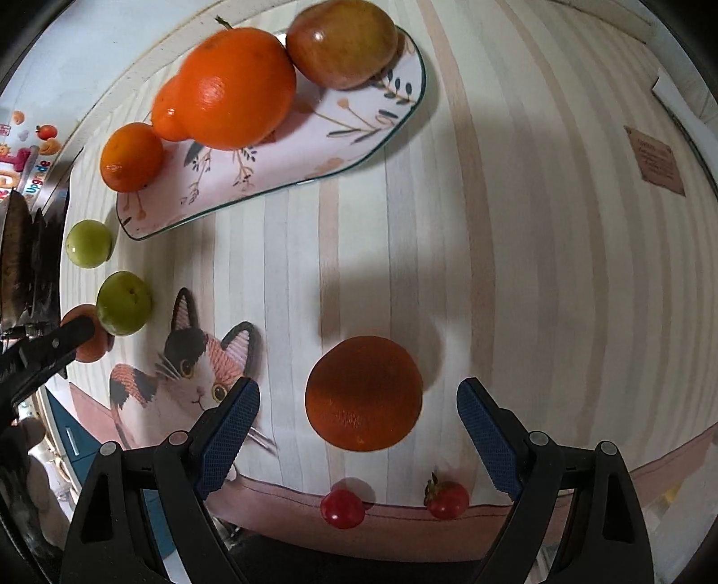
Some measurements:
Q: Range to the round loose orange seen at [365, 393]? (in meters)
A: It's roughly 0.111 m from the lens.
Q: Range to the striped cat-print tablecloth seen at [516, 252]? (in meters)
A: It's roughly 0.134 m from the lens.
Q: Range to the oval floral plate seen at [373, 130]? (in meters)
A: It's roughly 0.132 m from the lens.
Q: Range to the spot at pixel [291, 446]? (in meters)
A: It's roughly 0.171 m from the lens.
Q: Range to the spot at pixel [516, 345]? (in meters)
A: It's roughly 0.136 m from the lens.
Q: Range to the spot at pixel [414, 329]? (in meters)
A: It's roughly 0.149 m from the lens.
